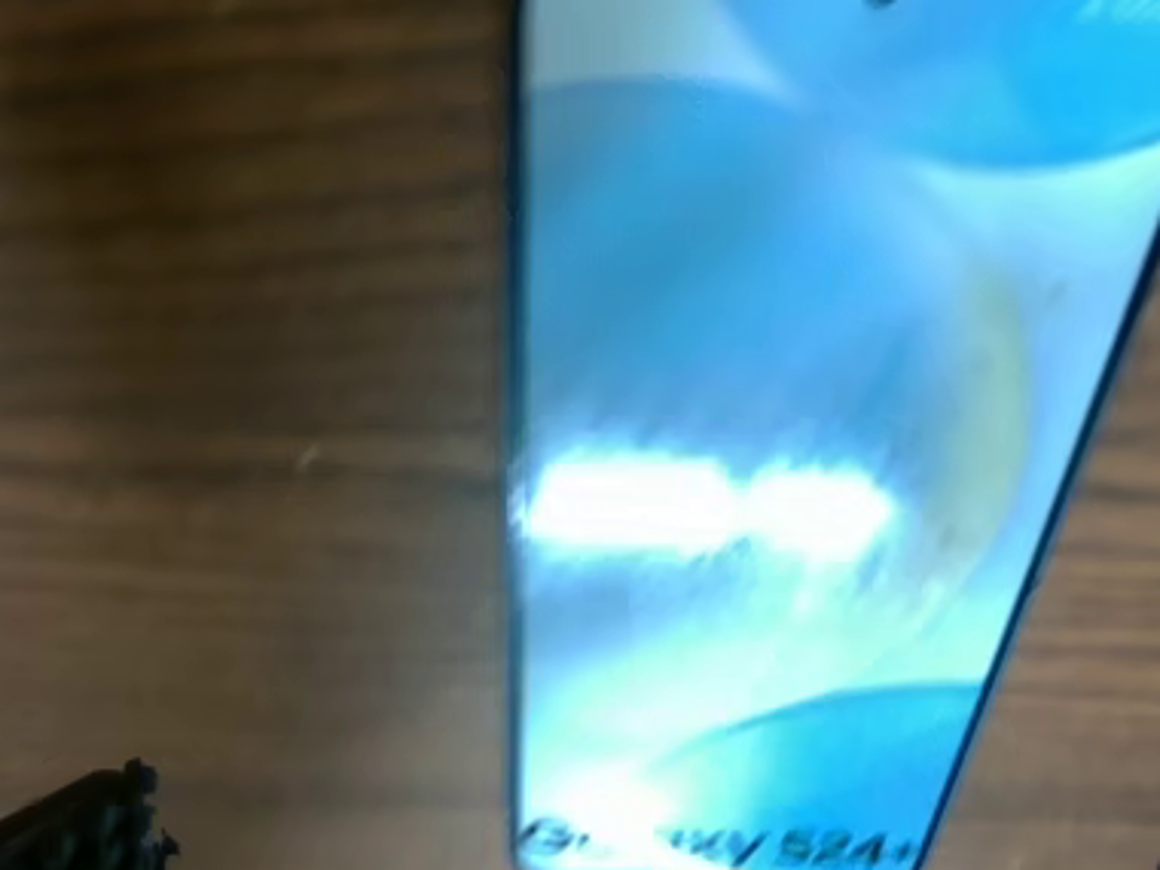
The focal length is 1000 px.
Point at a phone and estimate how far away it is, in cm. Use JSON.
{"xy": [862, 129], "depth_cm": 10.5}
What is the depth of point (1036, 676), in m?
0.164
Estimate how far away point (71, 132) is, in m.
0.114
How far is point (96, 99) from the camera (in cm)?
11.1
